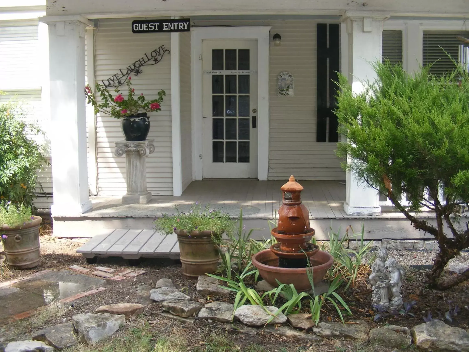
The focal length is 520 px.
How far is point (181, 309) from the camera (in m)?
3.734
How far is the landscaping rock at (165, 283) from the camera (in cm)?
433.2
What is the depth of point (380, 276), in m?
3.658
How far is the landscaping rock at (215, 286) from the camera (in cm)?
407.8
